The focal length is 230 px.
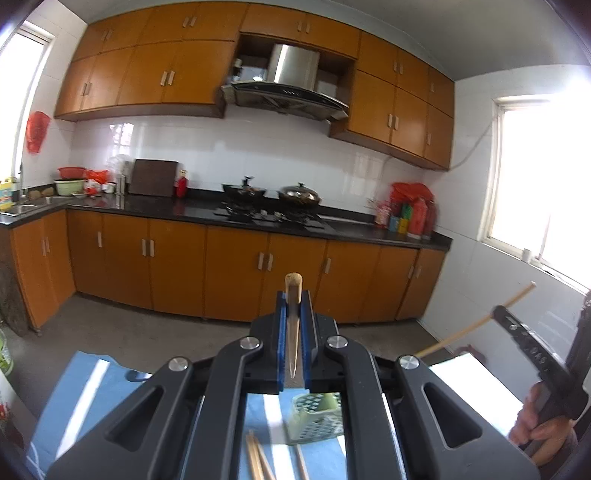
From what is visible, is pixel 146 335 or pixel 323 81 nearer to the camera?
pixel 146 335

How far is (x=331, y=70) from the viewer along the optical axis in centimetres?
159.0

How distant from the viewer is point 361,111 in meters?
1.444

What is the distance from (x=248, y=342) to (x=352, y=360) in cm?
3.7

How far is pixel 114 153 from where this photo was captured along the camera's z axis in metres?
1.456

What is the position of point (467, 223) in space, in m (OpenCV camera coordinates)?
(1.418, -0.134, 1.520)

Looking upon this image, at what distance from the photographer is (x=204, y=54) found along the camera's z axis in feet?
3.617

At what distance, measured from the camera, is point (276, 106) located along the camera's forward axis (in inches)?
59.35

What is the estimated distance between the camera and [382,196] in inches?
80.82

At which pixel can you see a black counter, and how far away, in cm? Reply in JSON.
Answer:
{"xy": [203, 210], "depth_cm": 139.7}

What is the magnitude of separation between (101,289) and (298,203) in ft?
5.223

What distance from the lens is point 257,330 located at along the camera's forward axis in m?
0.089

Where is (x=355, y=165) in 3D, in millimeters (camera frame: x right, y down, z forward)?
(532, -659, 1922)

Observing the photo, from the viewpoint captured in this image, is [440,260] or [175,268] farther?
[440,260]

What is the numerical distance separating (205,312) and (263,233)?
68.4 centimetres

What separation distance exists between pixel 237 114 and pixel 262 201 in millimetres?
755

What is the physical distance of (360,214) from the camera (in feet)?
6.709

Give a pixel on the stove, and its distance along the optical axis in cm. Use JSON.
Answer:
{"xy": [269, 216], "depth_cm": 150.5}

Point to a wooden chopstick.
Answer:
(292,297)

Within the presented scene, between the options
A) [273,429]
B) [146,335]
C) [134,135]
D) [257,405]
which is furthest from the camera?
[134,135]
